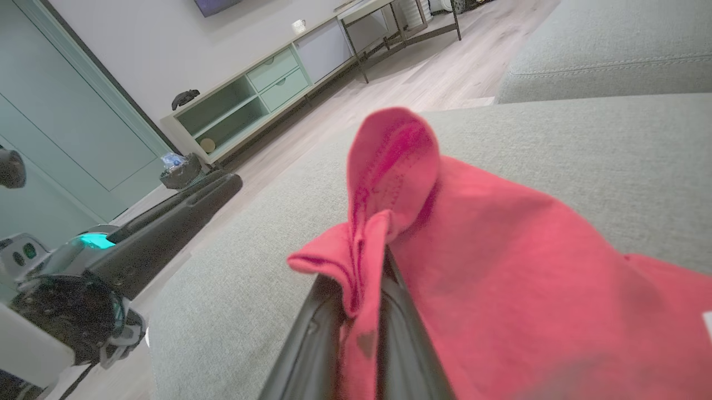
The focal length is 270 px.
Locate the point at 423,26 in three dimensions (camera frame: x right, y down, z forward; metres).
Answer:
(0.668, -1.968, 2.714)

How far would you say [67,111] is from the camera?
5.397 ft

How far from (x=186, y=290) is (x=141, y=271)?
20.3 cm

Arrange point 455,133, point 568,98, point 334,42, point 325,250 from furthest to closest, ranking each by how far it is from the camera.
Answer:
point 334,42, point 568,98, point 455,133, point 325,250

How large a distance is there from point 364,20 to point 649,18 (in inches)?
97.78

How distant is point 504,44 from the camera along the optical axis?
1.506m

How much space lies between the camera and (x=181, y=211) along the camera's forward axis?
0.178 meters

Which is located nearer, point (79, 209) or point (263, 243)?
point (263, 243)

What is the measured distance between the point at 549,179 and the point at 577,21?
17.32 inches

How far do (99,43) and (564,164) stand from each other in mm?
2467

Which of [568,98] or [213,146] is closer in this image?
[568,98]

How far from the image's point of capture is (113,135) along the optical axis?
6.081ft

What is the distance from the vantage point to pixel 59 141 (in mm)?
1661

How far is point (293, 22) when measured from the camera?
2208 mm

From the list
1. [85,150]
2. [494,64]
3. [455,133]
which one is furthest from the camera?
[85,150]

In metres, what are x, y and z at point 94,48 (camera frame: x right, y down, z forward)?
(-1.607, -1.067, 1.584)

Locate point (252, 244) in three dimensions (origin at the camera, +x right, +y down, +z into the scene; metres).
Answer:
(-0.124, 0.027, 0.328)

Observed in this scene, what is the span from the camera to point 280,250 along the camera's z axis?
0.288m

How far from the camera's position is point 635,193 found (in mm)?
153

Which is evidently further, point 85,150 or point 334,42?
point 334,42

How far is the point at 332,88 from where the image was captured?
99.45 inches

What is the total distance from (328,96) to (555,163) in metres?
2.456

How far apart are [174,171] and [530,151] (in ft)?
6.868
